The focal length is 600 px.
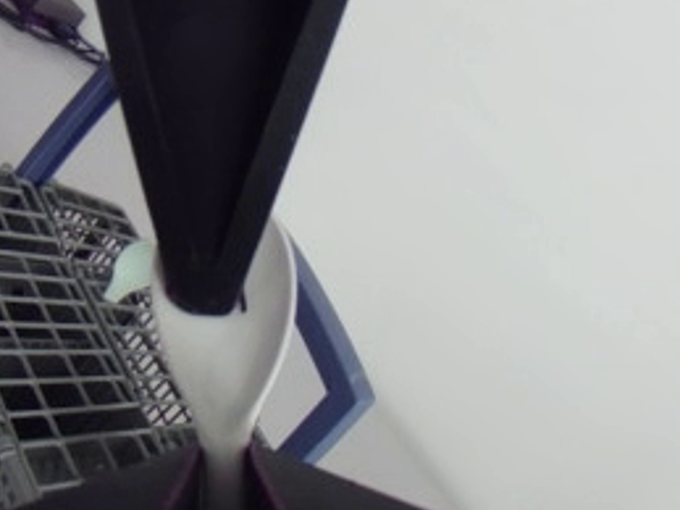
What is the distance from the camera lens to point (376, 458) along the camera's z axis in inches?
26.15

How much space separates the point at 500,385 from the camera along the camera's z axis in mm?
735

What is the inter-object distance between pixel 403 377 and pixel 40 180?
58.2 cm

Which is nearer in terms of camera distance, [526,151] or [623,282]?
[623,282]

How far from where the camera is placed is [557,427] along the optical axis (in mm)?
702

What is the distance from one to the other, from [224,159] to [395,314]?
2.344 ft

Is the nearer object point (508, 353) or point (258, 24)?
point (258, 24)

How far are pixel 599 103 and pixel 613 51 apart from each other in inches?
3.00

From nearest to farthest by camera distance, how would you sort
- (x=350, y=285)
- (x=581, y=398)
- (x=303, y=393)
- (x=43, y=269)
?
1. (x=43, y=269)
2. (x=303, y=393)
3. (x=581, y=398)
4. (x=350, y=285)

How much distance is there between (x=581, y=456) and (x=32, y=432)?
68.0 centimetres

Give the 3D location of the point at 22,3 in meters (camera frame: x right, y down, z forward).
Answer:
(-0.529, -0.454, 0.869)

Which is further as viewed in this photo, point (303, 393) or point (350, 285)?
point (350, 285)

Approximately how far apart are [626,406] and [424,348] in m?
0.280

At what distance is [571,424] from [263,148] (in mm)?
717

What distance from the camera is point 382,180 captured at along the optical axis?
807mm

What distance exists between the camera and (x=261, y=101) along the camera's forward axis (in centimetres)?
8.7

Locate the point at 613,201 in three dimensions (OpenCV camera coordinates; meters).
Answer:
(0.344, -0.071, 0.692)

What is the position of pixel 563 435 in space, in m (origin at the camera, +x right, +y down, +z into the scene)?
(0.291, 0.219, 0.700)

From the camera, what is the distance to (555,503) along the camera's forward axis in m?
0.694

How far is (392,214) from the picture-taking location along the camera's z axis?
0.800m

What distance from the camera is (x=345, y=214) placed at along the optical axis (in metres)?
0.826

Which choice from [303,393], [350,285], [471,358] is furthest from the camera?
[350,285]

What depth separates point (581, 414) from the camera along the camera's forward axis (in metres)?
0.693
